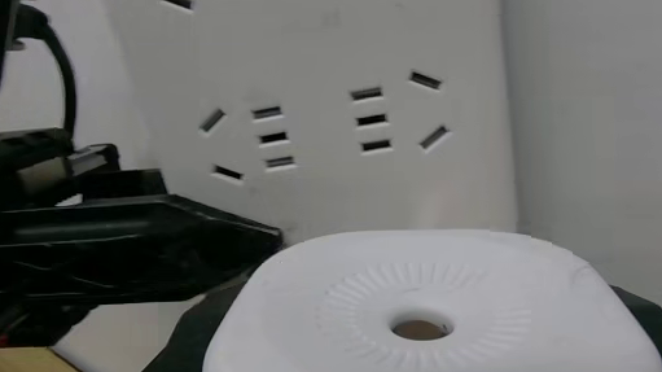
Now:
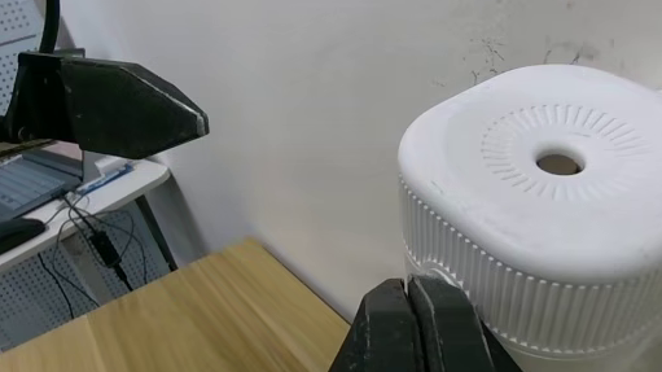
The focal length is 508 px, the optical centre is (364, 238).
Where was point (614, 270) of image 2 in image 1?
moved
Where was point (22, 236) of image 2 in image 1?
out of view
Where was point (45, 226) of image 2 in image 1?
out of view
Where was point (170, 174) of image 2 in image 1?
out of view
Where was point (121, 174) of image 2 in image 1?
out of view
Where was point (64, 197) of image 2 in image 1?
out of view
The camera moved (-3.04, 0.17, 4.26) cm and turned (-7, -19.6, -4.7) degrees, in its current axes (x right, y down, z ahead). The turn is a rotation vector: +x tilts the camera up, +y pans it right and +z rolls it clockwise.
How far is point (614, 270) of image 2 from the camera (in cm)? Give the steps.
Match in image 1: it moved, so can't triangulate
Estimated depth ≈ 7.1 cm
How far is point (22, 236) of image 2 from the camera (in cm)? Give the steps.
Match in image 1: out of view, so can't triangulate
Estimated depth ≈ 81.8 cm
